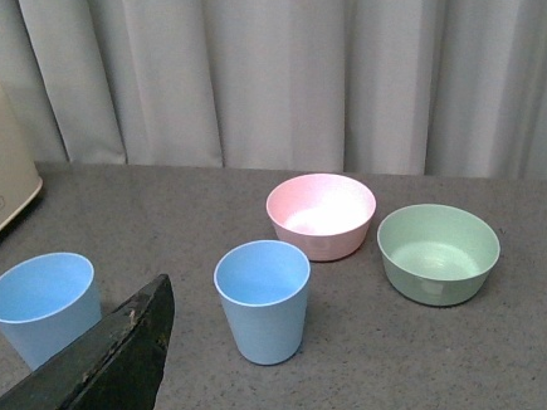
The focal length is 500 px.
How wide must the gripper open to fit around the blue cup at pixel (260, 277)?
65 mm
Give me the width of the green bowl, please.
116 mm
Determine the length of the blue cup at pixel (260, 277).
102 mm
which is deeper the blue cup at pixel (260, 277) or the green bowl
the green bowl
